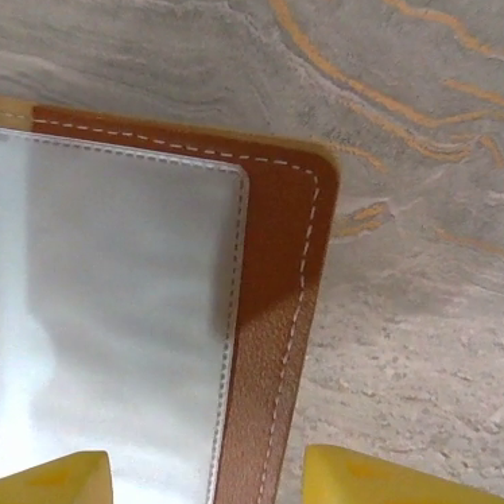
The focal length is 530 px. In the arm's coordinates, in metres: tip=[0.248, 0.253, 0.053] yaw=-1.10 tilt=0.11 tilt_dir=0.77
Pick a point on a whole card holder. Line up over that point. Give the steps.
Whole card holder: at (144, 306)
Going straight down, the gripper lands at: (211, 372)
Error right in the image: about -0.015 m
Error up in the image: about 0.019 m
Image right, in the arm's axes = (cos(yaw), sin(yaw)) = (cos(-1.10), sin(-1.10)) = (0.454, -0.891)
Image up, in the arm's axes = (-sin(yaw), cos(yaw)) = (0.891, 0.454)
Move = error right * image right + error up * image up = -0.015 * (0.454, -0.891) + 0.019 * (0.891, 0.454) = (0.010, 0.022) m
Goal = tip + move = (0.248, 0.253) + (0.010, 0.022) = (0.258, 0.275) m
Length of the move = sqrt(0.010^2 + 0.022^2) = 0.024 m
Lined up before moving (within 0.02 m)? 0.024 >= 0.02, so no
